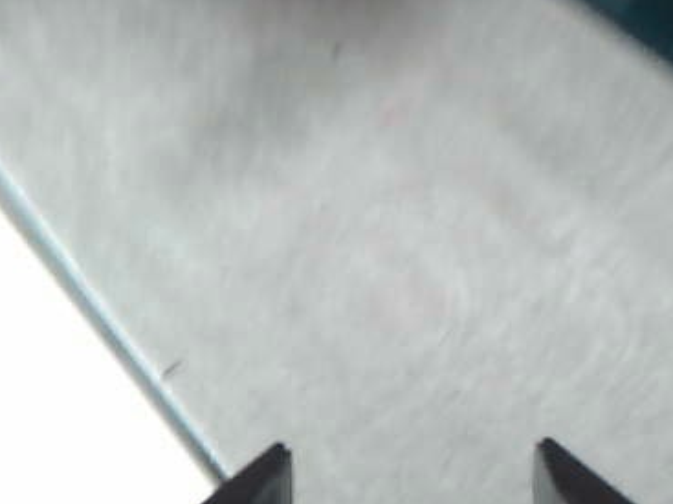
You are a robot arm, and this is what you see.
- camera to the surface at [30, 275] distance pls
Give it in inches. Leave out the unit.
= 15.0
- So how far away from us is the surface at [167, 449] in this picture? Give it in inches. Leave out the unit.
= 13.1
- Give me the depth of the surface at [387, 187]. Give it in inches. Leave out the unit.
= 13.4
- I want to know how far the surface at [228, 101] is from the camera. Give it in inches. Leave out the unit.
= 15.0
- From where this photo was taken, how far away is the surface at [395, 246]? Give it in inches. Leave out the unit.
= 13.0
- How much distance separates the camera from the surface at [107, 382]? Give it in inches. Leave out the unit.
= 13.8
